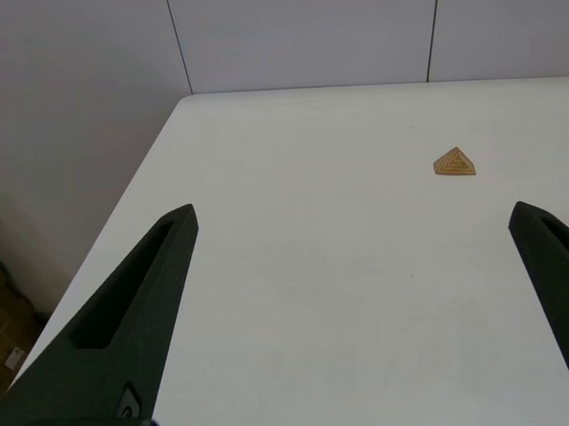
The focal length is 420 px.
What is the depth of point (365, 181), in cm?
49.2
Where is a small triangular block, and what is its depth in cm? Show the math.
Pixel: (453, 164)
Opposite edges: (436, 161), (470, 161)
Size in the image = 470 − 436 = 34 px
Physical size ≈ 4.0 cm
Depth = focal length × physical size ÷ size in the image = 420 × 4.0 ÷ 34 = 49.4 cm
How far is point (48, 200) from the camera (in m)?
0.87
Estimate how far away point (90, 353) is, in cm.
7.0
